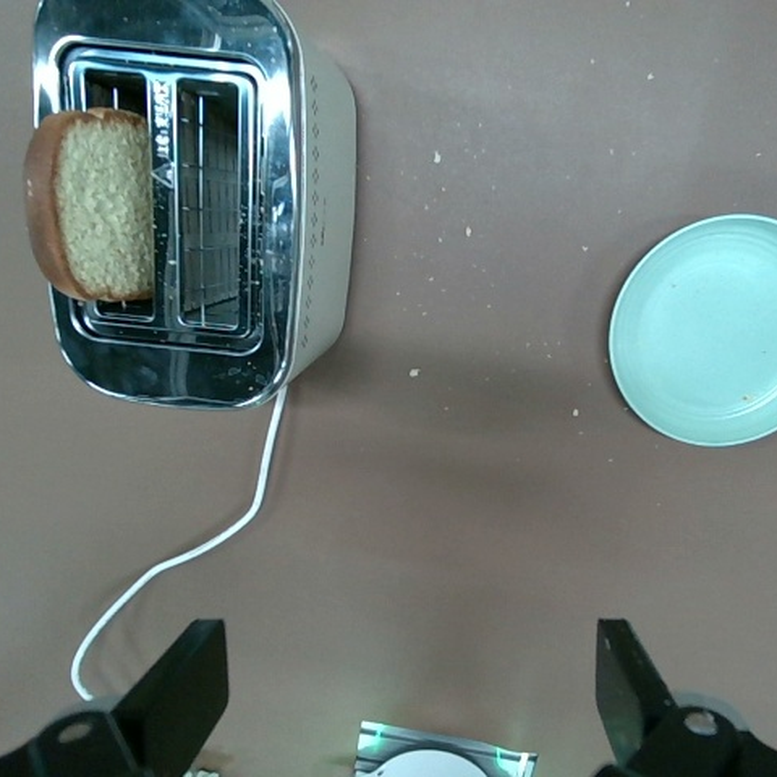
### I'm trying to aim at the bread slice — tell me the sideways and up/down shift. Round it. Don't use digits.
Nineteen centimetres to the left, seventeen centimetres up.

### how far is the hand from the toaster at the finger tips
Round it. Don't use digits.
Thirty centimetres.

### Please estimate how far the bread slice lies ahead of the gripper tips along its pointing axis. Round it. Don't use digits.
Eighteen centimetres.

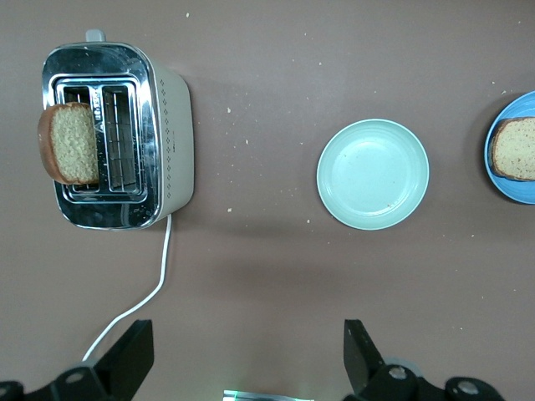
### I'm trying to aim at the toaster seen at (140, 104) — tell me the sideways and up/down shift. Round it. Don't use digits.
Sixteen centimetres to the left, seventeen centimetres up.

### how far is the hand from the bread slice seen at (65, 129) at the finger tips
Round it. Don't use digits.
Thirty-eight centimetres.

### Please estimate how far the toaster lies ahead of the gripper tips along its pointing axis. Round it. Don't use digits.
Twenty-seven centimetres.

